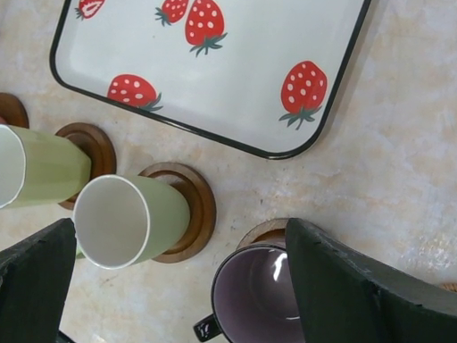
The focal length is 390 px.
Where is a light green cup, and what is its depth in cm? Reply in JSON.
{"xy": [28, 165], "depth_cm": 36.5}
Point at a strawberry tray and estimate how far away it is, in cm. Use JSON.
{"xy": [204, 40], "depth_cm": 41.8}
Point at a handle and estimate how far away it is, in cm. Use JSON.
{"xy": [207, 329], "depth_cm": 31.9}
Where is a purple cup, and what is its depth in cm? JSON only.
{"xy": [254, 317], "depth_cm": 34.3}
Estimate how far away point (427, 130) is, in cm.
32.8
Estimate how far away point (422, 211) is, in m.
0.328
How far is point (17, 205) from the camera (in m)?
0.384
